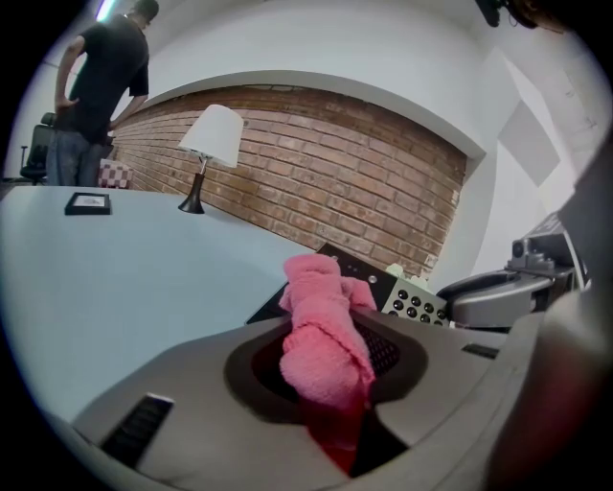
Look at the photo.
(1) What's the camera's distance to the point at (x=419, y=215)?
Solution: 493 mm
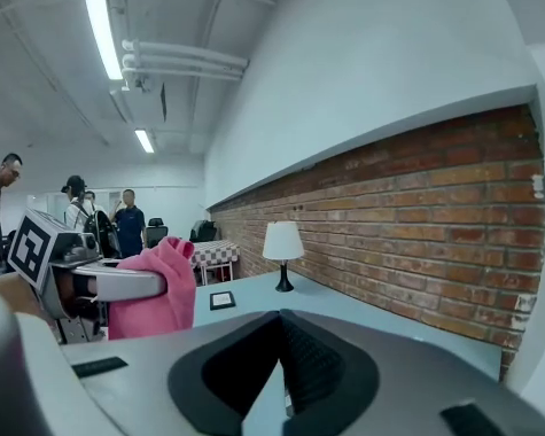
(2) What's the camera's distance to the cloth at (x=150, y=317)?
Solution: 150 mm
